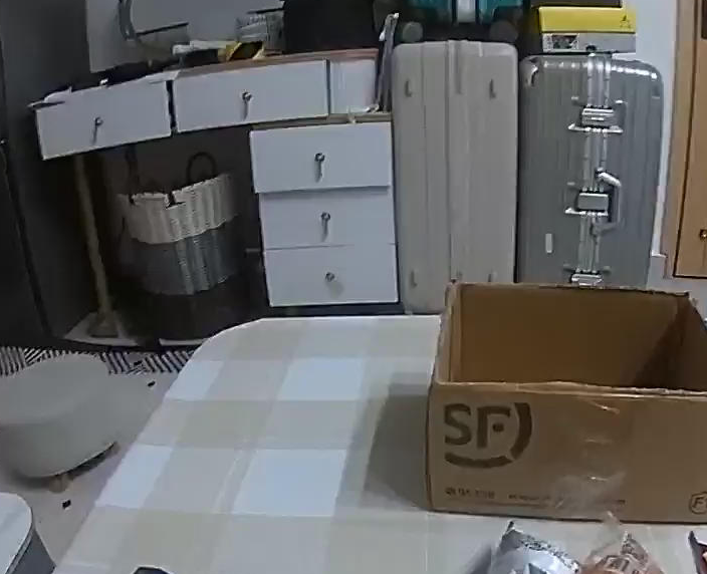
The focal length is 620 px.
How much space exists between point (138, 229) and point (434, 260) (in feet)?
3.132

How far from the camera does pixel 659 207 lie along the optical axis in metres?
2.390

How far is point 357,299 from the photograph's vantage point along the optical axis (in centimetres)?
193.6

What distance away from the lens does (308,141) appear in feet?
5.758

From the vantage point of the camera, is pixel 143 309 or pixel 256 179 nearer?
pixel 256 179

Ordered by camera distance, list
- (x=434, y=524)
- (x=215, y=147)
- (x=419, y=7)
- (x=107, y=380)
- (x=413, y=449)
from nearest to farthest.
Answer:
(x=434, y=524) < (x=413, y=449) < (x=107, y=380) < (x=419, y=7) < (x=215, y=147)

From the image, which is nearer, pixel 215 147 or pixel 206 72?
pixel 206 72

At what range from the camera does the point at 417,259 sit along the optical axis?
1.844m

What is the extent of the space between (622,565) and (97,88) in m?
1.887

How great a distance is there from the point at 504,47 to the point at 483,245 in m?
0.579

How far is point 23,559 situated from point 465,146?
146.4 centimetres

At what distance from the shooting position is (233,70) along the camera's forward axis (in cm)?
169.6

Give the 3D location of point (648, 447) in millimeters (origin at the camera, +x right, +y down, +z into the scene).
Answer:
(206, 108, 391)

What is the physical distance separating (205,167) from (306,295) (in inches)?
22.37

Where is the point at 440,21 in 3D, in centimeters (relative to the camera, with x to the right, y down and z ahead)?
(21.6, -75.4, 163.1)

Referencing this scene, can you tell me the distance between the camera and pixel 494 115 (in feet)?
5.367

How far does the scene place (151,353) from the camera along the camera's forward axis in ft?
6.530

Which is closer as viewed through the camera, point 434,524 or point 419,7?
point 434,524

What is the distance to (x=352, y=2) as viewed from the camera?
1.655 meters

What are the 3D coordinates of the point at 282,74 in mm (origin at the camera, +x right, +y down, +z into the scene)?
(-211, -605, 1695)

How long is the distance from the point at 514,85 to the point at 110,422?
134.1 cm

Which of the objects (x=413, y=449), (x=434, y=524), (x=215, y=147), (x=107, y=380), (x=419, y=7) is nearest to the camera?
(x=434, y=524)

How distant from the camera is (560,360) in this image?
1.848 ft
